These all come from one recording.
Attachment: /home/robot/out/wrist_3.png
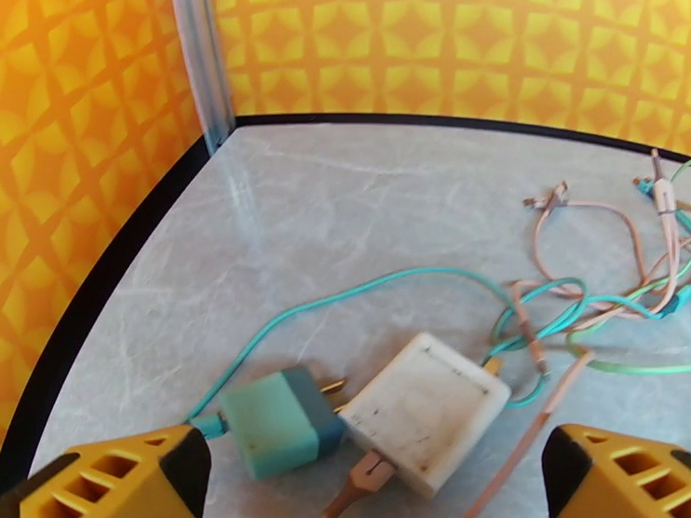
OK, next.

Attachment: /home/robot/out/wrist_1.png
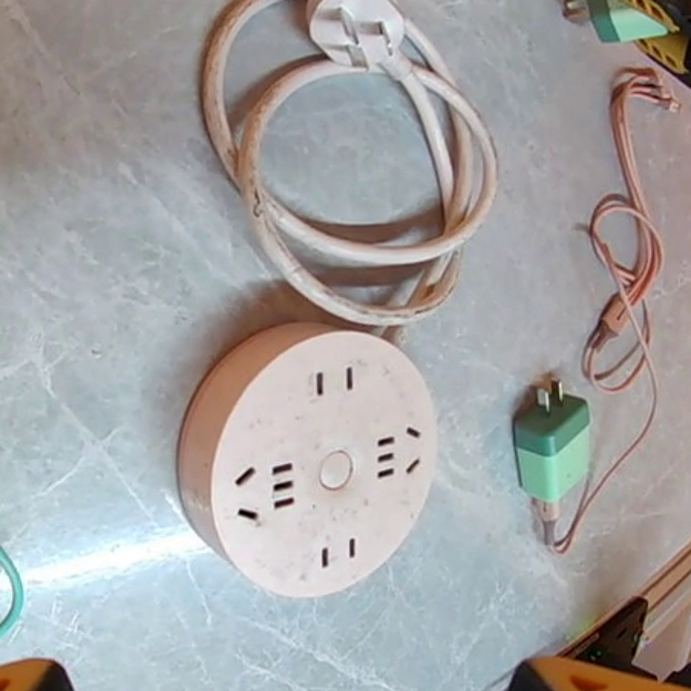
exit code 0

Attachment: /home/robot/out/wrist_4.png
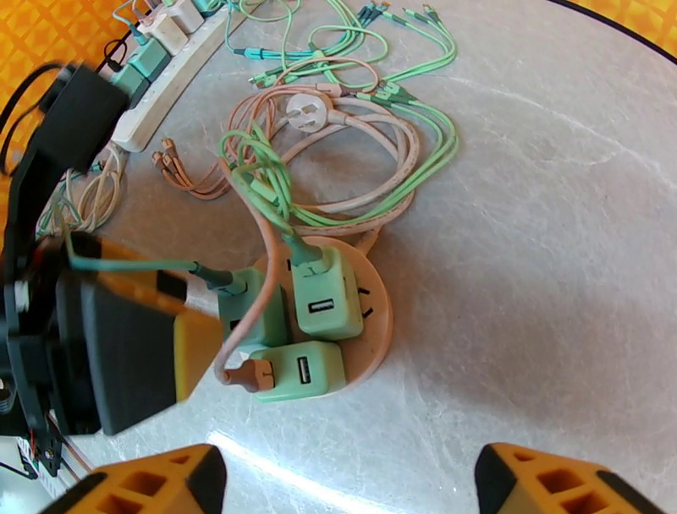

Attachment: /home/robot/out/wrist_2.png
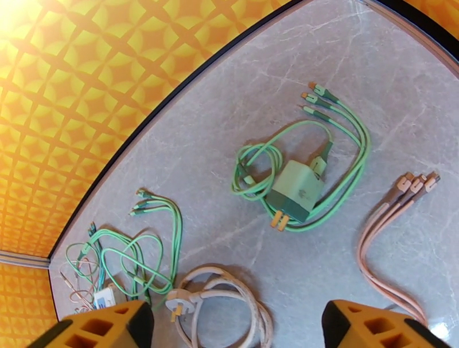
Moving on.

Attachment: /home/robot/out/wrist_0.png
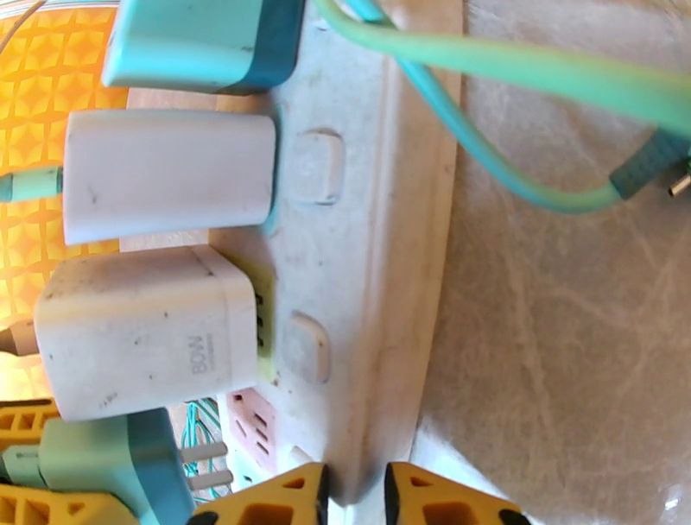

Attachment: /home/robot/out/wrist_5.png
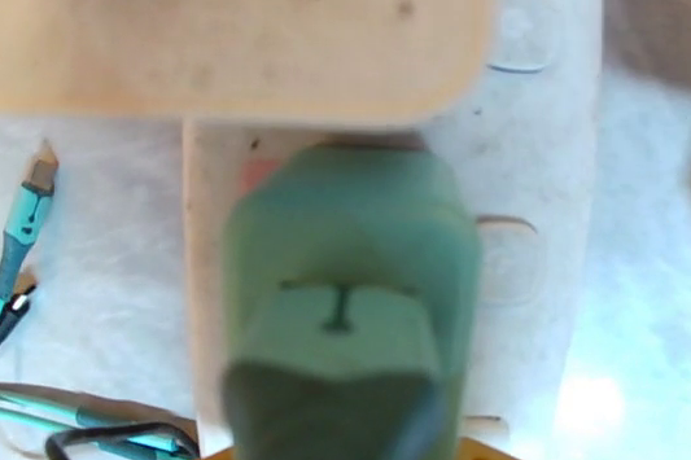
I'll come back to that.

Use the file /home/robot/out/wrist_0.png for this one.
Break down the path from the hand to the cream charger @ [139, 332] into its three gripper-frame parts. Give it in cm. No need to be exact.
I'd say 5 centimetres left, 4 centimetres up and 0 centimetres back.
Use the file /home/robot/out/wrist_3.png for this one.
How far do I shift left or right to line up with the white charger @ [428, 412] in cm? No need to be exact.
For the white charger @ [428, 412]: 2 centimetres right.
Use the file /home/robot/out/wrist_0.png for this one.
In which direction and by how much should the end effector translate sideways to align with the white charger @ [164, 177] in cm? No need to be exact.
4 centimetres left, more or less.
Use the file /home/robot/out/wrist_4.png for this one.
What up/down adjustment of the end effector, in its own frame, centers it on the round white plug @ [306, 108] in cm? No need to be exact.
Should be 8 centimetres up.
